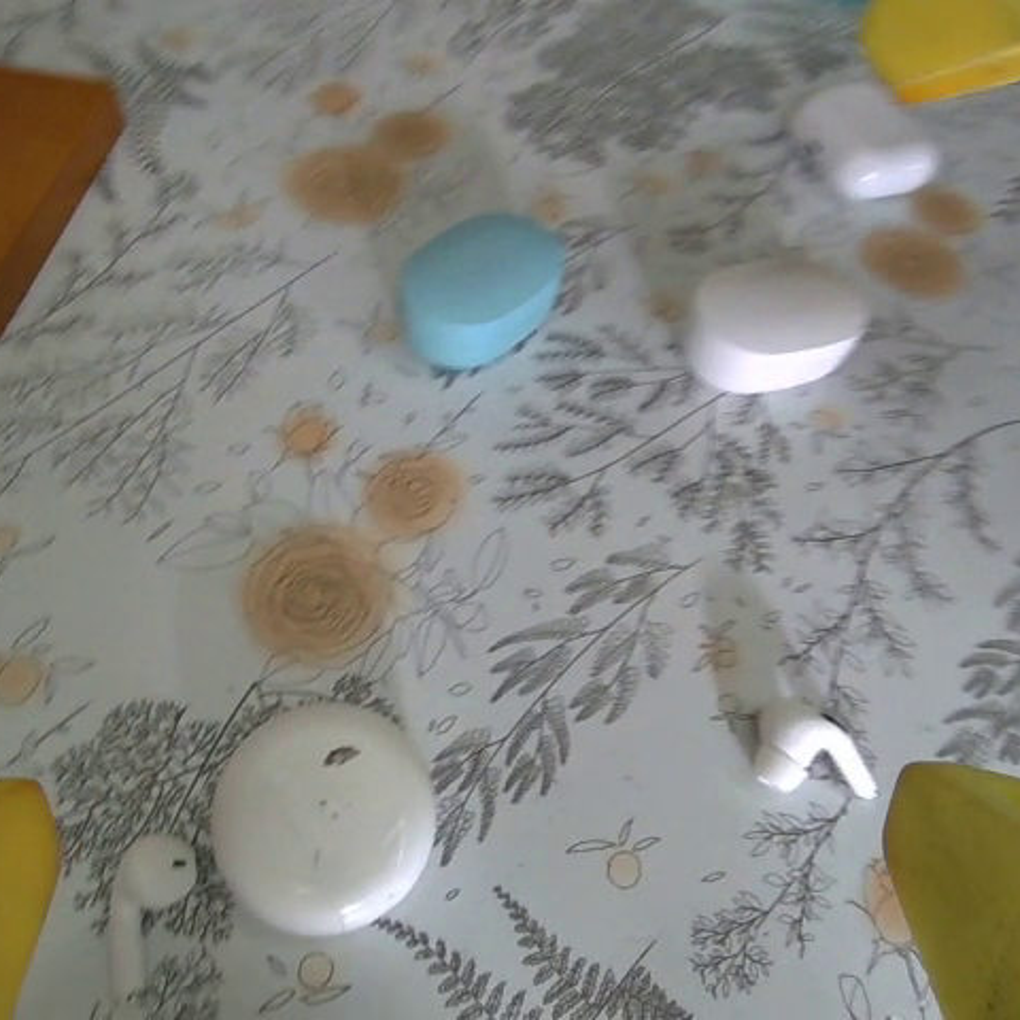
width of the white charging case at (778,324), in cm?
5.9cm or so.
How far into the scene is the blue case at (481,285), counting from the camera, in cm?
25.6cm.
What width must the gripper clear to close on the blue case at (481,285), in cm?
6.1cm or so.
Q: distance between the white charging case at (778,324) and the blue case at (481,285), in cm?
About 9.4cm apart.
